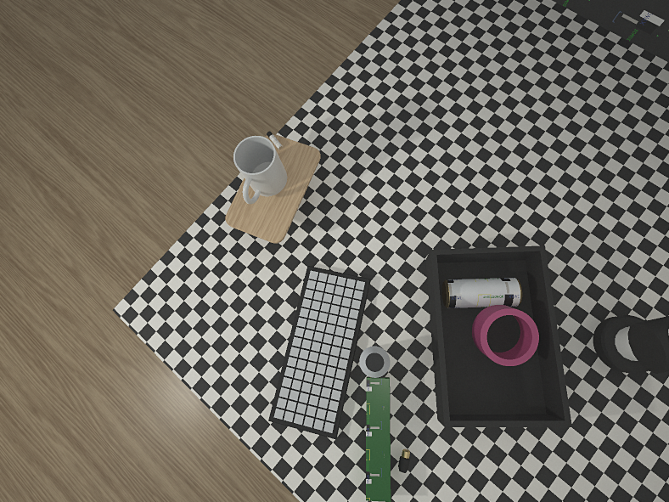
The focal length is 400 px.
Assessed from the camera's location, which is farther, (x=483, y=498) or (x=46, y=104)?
(x=46, y=104)

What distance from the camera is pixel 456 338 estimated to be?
0.759 metres

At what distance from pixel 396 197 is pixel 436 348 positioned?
31.8 cm

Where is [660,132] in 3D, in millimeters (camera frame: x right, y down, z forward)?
(669, -244, 824)

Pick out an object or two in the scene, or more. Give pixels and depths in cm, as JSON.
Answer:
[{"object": "keyboard", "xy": [320, 352], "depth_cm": 76.5}, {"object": "box", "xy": [378, 439], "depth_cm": 69.8}, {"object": "plug", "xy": [404, 461], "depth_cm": 70.2}, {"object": "mug", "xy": [256, 160], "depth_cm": 79.5}]

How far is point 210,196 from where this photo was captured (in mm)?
1642

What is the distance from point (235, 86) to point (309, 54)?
1.158ft

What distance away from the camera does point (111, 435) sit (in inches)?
56.88

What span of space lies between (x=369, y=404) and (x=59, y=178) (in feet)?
5.605

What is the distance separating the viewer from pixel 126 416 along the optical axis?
1456mm

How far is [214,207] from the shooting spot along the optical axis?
2.873 ft

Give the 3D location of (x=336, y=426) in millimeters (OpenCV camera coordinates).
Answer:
(4, 319, 730)

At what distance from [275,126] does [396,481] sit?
1.403 m

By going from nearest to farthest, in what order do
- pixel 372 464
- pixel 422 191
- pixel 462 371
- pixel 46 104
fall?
1. pixel 372 464
2. pixel 462 371
3. pixel 422 191
4. pixel 46 104

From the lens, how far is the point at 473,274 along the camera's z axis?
78.5 centimetres

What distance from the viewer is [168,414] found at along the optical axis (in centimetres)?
144.4

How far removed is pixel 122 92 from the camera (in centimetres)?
181.1

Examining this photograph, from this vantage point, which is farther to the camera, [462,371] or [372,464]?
[462,371]
